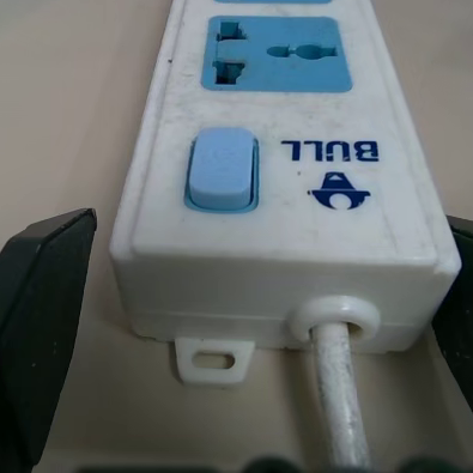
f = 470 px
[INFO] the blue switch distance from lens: 81mm.
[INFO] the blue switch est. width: 12mm.
